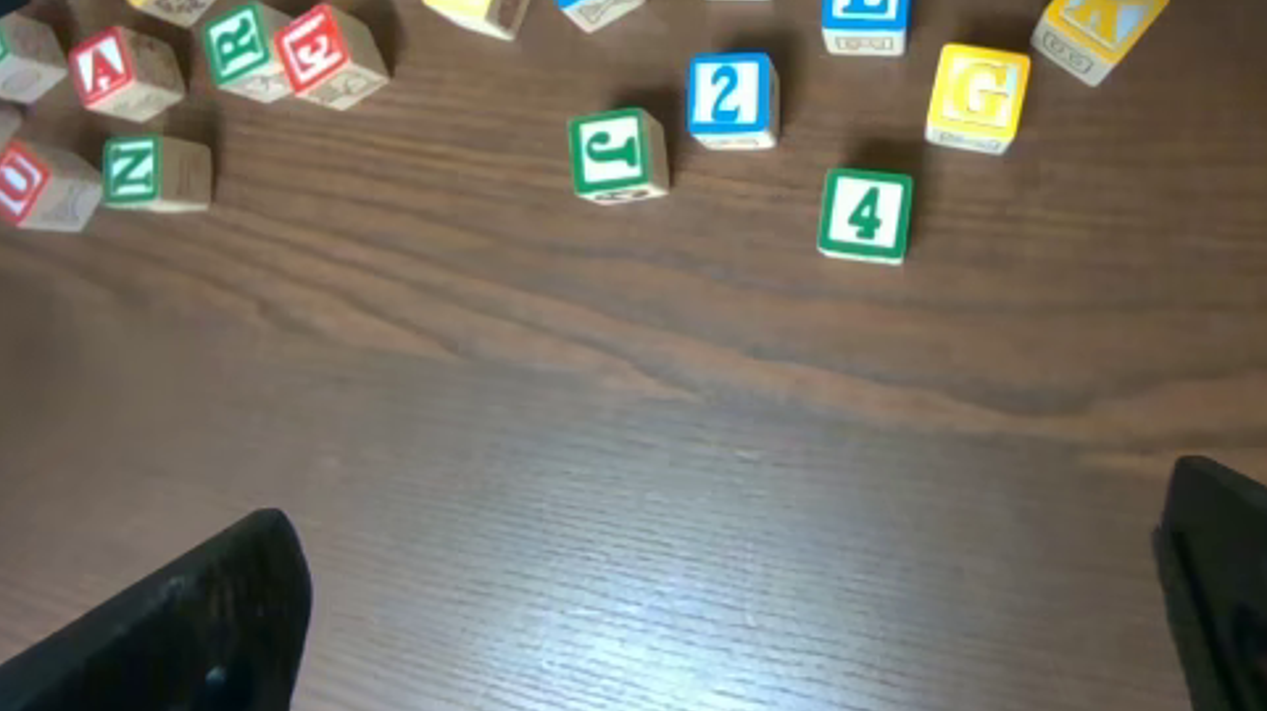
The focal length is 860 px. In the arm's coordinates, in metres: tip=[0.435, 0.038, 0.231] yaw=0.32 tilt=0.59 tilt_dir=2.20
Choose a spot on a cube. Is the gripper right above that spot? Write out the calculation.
Cube: at (620, 164)
Spot straight below the gripper: (832, 417)
Error right in the image ≈ -0.076 m
Error up in the image ≈ 0.094 m
Image right, in the arm's axes = (cos(yaw), sin(yaw)) = (cos(0.32), sin(0.32)) = (0.949, 0.315)
Image up, in the arm's axes = (-sin(yaw), cos(yaw)) = (-0.315, 0.949)
Move = error right · image right + error up · image up = -0.076 · (0.949, 0.315) + 0.094 · (-0.315, 0.949) = (-0.102, 0.065) m
Target = tip + move = (0.435, 0.038) + (-0.102, 0.065) = (0.333, 0.103) m
Distance to move = √((-0.102)² + 0.065²) = 0.121 m
Lined up (within 0.02 m)? 0.121 ≥ 0.02, so no
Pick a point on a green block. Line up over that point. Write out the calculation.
Green block: at (865, 196)
Spot straight below the gripper: (832, 417)
Error right in the image ≈ 0.015 m
Error up in the image ≈ 0.079 m
Image right, in the arm's axes = (cos(yaw), sin(yaw)) = (cos(0.32), sin(0.32)) = (0.949, 0.315)
Image up, in the arm's axes = (-sin(yaw), cos(yaw)) = (-0.315, 0.949)
Move = error right · image right + error up · image up = 0.015 · (0.949, 0.315) + 0.079 · (-0.315, 0.949) = (-0.011, 0.080) m
Target = tip + move = (0.435, 0.038) + (-0.011, 0.080) = (0.424, 0.118) m
Distance to move = √((-0.011)² + 0.080²) = 0.081 m
Lined up to begin with (within 0.02 m)? 0.081 ≥ 0.02, so no
